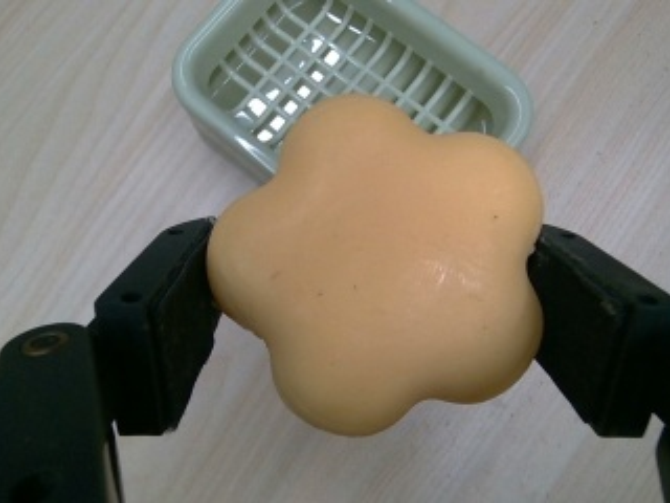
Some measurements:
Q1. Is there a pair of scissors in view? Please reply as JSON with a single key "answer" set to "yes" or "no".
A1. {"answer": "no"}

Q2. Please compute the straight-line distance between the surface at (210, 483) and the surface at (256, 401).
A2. 36 millimetres.

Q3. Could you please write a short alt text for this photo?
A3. A black gripper holds a smooth, flower-shaped, light orange object above a wood-grain surface, with a pale green slatted dish behind it.

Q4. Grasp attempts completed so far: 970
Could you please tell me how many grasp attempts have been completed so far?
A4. So far, 970 grasp attempts have been completed.

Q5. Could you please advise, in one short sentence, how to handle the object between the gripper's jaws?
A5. Grip it gently but steadily from opposite sides, as its smooth, rounded surface could slip.

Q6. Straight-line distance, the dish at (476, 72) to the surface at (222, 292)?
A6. 137 millimetres.

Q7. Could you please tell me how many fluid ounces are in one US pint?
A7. 16 US fluid ounces

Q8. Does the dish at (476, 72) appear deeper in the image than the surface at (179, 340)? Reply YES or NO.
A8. YES.

